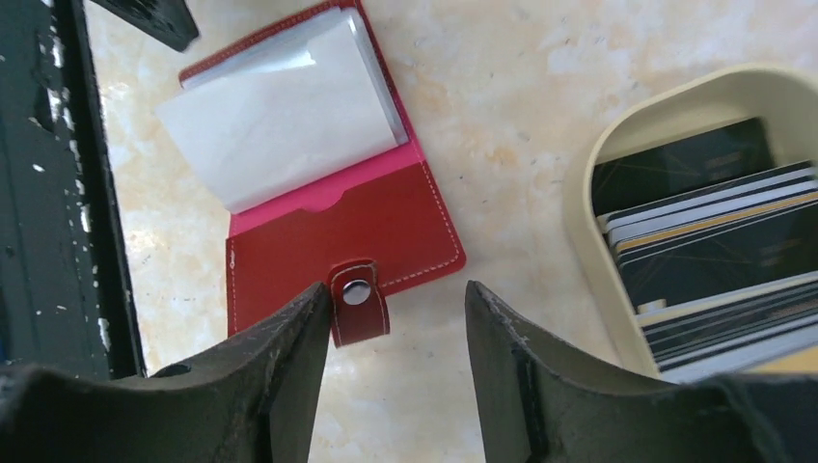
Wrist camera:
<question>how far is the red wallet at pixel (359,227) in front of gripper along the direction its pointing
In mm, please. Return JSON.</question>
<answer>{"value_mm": 39}</answer>
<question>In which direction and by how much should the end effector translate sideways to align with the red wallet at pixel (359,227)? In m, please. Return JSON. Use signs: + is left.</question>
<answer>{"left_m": 0.018}</answer>
